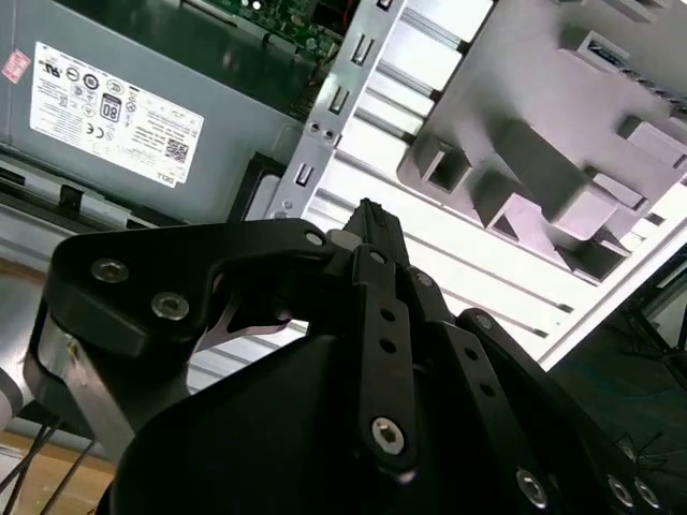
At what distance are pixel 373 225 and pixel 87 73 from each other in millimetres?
152

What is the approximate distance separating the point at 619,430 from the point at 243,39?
7.054 feet

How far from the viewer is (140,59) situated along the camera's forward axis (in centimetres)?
18.8

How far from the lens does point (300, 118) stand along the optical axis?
7.95 inches

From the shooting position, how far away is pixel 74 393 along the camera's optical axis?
0.078 meters

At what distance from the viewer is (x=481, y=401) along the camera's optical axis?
8.0 cm

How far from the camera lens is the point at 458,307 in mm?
450

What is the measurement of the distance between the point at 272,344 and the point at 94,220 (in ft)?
0.926

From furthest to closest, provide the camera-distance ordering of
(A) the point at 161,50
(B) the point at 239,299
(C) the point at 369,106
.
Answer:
(C) the point at 369,106, (A) the point at 161,50, (B) the point at 239,299

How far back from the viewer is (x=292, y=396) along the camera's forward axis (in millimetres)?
73

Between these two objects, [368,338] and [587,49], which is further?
[587,49]

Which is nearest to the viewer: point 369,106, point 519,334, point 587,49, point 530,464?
point 530,464

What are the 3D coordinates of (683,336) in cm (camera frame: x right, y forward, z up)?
(90.6, 111.7, -21.9)

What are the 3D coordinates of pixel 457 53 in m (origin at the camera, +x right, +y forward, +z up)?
(0.088, 0.322, 0.153)

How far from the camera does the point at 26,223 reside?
220 mm

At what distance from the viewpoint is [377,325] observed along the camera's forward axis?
90 mm

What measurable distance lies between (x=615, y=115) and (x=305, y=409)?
0.371 metres

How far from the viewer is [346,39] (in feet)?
0.551

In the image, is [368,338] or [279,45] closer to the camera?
[368,338]

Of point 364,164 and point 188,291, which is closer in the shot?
point 188,291

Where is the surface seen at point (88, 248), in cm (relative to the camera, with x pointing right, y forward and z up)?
(-4.8, 7.9, 0.1)

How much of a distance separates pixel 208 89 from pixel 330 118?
0.193ft

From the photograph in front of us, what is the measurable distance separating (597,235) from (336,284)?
1.078 feet
